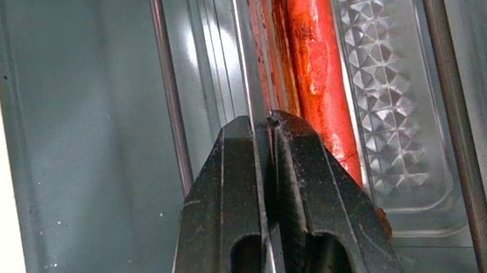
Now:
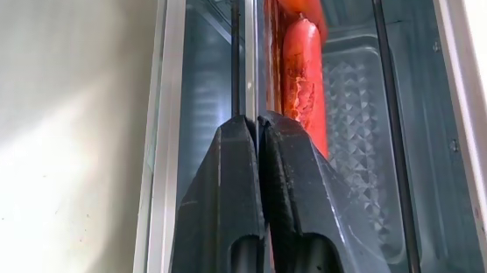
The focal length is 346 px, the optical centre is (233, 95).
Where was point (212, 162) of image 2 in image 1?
on the gripper
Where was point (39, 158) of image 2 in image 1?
out of view
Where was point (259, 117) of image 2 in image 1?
on the gripper
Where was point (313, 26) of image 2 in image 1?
moved
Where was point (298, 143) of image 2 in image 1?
on the gripper
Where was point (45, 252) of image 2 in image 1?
out of view
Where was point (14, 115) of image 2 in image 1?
out of view
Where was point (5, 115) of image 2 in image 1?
out of view
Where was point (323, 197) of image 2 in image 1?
on the gripper
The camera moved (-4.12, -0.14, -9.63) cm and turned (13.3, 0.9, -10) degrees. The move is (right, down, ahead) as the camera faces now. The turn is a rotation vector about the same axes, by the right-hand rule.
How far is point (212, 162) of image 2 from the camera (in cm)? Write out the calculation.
Match in image 1: it moves with the camera, so can't triangulate
Depth by eye ~ 7.0 cm
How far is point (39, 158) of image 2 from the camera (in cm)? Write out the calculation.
Match in image 1: out of view, so can't triangulate
Depth by eye ~ 20.1 cm
